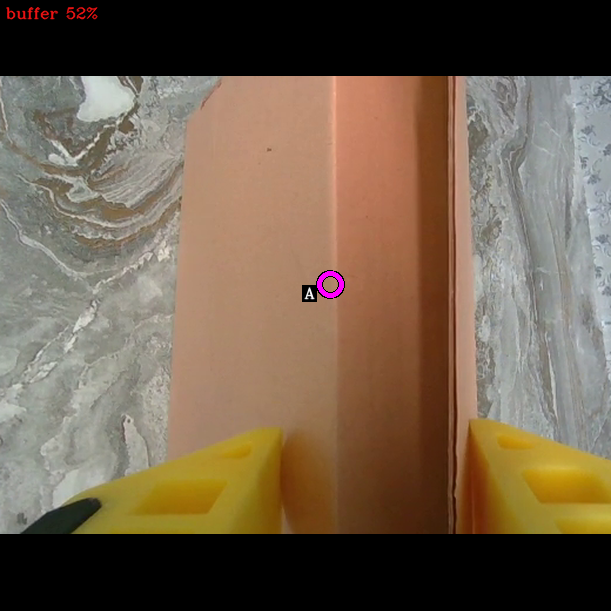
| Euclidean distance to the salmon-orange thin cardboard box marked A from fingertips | 0.035 m |
